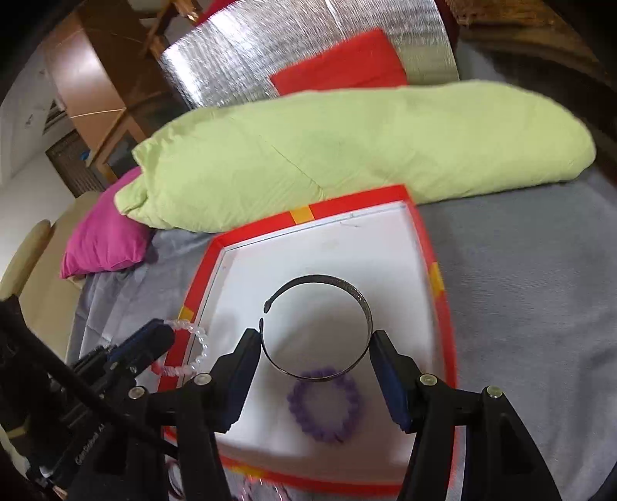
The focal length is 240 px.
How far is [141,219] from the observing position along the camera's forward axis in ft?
1.300

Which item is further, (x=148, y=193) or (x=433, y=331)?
(x=148, y=193)

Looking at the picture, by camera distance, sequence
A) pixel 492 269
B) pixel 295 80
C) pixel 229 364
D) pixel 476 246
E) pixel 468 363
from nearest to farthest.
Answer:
pixel 229 364
pixel 468 363
pixel 492 269
pixel 476 246
pixel 295 80

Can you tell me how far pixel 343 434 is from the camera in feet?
0.426

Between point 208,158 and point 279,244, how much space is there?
162 millimetres

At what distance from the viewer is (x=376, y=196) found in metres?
0.245

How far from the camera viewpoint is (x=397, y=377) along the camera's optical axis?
0.081 meters

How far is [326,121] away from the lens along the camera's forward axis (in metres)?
0.233

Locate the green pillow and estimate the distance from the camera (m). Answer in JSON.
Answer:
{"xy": [347, 154], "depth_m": 0.238}

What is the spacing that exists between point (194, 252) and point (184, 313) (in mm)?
190

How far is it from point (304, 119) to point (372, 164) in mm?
100

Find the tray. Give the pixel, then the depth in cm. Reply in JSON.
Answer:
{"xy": [386, 247], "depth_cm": 22.1}

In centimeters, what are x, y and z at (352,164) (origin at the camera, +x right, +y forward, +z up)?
(4.5, 24.2, 12.0)

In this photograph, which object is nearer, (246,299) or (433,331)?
(433,331)

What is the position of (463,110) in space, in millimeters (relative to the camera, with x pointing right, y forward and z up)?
(169, 179, 180)

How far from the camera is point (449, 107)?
7.37 inches

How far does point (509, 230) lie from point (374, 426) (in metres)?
0.219

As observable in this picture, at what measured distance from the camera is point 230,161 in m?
0.272

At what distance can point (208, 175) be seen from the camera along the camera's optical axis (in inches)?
11.30
